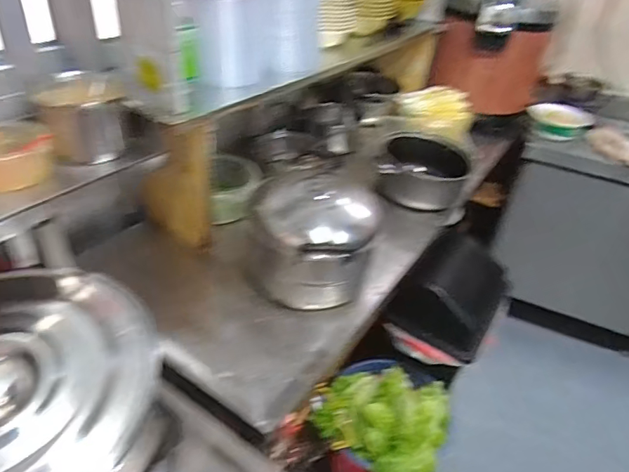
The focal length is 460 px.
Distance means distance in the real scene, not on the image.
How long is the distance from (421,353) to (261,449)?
28.23 inches

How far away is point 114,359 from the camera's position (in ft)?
1.80

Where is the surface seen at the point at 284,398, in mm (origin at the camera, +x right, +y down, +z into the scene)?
(-43, 236, 670)

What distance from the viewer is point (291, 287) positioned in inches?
31.84

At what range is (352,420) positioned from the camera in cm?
113.3

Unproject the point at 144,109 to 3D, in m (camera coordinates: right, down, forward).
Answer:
(-0.276, -0.205, 0.753)

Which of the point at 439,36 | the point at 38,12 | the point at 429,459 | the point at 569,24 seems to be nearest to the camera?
the point at 38,12

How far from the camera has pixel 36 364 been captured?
54.1 centimetres

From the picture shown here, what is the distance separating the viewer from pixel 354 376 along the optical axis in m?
1.24

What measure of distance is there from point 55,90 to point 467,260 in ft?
3.58

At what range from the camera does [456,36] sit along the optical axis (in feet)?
4.93

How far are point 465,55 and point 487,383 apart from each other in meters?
1.20

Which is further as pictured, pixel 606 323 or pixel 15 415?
pixel 606 323

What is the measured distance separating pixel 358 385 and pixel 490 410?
81.8cm

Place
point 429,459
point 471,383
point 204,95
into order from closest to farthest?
point 204,95
point 429,459
point 471,383

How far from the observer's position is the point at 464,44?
59.29 inches

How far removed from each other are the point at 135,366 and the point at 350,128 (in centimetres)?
92.2

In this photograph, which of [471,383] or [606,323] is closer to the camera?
[471,383]

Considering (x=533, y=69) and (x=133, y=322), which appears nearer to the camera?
(x=133, y=322)

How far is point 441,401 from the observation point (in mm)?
1175

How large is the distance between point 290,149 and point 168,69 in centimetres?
47.0

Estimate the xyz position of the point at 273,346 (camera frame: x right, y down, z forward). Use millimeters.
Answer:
(-68, 183, 767)

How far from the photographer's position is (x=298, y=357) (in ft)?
2.41
